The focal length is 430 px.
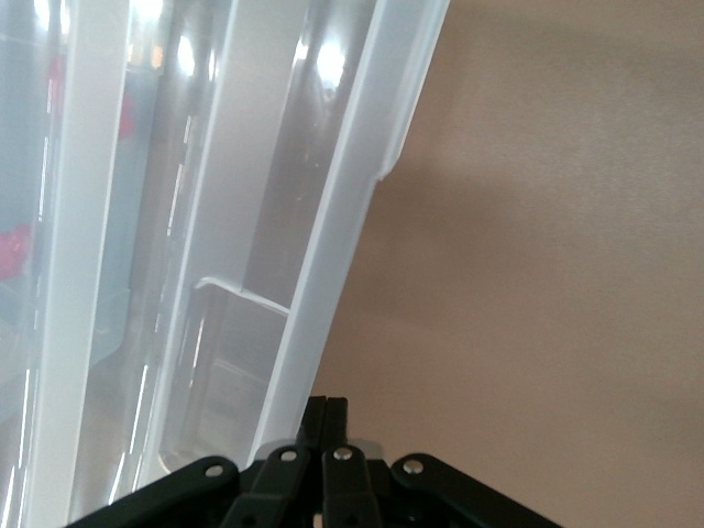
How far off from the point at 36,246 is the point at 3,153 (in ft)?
0.17

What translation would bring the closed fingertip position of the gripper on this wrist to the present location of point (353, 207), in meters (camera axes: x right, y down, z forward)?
(0.010, -0.083, 0.006)

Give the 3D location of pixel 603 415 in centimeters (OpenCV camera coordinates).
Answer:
(16.8, 10.1, 28.6)

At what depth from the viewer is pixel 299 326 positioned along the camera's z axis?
0.18 metres

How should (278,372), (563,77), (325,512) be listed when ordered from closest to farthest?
(325,512) < (278,372) < (563,77)

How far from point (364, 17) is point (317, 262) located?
0.19 metres

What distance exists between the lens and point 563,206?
268mm

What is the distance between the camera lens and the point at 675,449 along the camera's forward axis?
0.905 ft

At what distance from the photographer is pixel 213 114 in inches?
12.61

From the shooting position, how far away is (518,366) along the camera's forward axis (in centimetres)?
29.7

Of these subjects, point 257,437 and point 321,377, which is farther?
point 321,377

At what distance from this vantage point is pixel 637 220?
0.26 metres

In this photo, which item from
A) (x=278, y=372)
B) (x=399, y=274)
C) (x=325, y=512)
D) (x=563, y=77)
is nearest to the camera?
(x=325, y=512)

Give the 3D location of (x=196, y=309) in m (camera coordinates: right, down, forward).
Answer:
(-0.135, 0.037, 0.361)

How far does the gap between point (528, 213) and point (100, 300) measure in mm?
338

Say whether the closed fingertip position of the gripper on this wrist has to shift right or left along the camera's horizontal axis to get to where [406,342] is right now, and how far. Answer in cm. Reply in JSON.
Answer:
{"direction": "right", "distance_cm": 4.9}

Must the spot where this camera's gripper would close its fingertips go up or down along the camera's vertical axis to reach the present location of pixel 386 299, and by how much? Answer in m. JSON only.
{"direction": "up", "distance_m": 0.034}

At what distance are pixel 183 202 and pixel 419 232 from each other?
19.2 cm

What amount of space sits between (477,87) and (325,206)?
16.1cm

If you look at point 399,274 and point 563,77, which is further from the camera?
point 399,274

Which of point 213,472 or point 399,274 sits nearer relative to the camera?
point 213,472

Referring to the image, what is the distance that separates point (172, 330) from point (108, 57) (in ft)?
0.72

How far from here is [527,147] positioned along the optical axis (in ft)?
0.88

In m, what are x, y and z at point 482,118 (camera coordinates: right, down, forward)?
(0.082, -0.095, 0.272)

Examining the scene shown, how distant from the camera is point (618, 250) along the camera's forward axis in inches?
10.38

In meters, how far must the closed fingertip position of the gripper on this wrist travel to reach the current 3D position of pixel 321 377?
0.19

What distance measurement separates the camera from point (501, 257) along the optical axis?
28.7 centimetres
